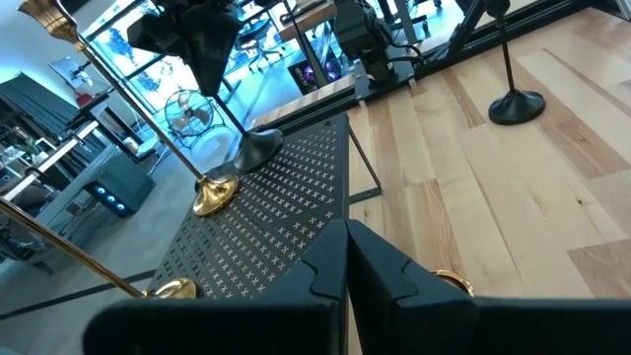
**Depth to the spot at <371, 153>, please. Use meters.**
0.565

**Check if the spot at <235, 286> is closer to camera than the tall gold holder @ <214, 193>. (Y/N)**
Y

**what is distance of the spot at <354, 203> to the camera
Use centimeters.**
48.8

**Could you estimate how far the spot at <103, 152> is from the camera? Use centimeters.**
346.5

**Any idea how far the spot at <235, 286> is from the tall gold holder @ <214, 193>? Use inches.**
5.9

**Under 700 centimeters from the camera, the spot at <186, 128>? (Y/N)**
Y

